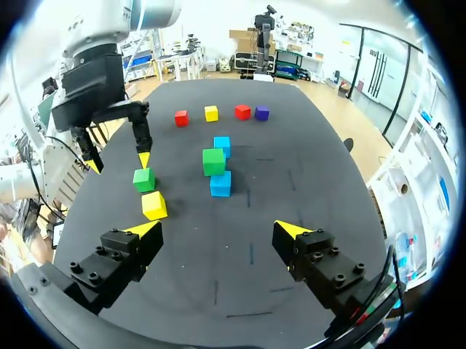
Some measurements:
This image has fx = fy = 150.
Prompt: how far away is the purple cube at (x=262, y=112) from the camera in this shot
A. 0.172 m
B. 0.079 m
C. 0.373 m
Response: C

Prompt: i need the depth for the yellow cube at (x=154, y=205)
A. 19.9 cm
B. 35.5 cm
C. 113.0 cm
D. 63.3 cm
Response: A

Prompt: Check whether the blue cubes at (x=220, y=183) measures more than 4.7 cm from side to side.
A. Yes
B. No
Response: B

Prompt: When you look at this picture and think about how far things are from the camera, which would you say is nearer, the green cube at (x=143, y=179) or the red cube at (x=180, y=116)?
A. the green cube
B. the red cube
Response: A

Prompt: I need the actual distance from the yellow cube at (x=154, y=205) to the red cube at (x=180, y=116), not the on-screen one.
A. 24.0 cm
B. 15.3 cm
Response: A

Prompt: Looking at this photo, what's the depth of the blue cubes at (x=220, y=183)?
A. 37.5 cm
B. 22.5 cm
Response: B

